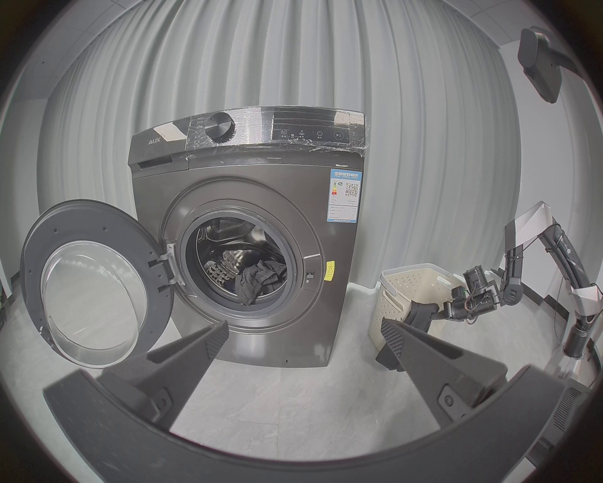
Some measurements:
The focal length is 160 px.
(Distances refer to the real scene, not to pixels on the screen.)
### How long would a straight line from point (173, 138) to point (279, 314) be? Roughly is fine.
Straight-line distance, point (173, 138) to point (279, 314): 21 in.

### How much more distant from the viewpoint is point (211, 239) than point (246, 110)? Roughly is fine.
The front-to-back separation from point (246, 110) back to point (211, 239) is 16 in.

### how far between point (211, 239) and point (246, 110)
Roughly is fine.
The direct distance between point (211, 239) and point (246, 110) works out to 23 in.

